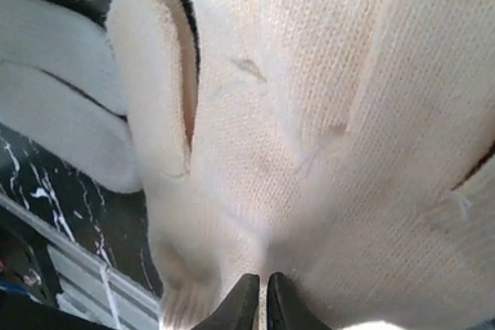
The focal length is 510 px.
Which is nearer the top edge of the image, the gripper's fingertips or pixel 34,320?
the gripper's fingertips
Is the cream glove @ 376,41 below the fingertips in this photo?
no
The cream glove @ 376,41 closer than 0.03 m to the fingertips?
no
